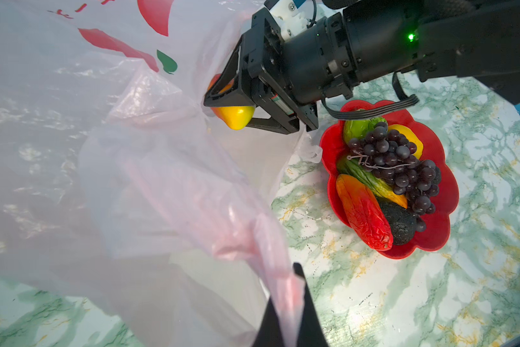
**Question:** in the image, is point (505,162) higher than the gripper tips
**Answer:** Yes.

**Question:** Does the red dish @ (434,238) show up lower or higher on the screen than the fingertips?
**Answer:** The red dish @ (434,238) is higher in the picture.

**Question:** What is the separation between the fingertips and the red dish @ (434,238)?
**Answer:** 33.8cm away.

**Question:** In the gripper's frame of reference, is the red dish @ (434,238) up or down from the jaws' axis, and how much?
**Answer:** Move the gripper 17.6cm down.

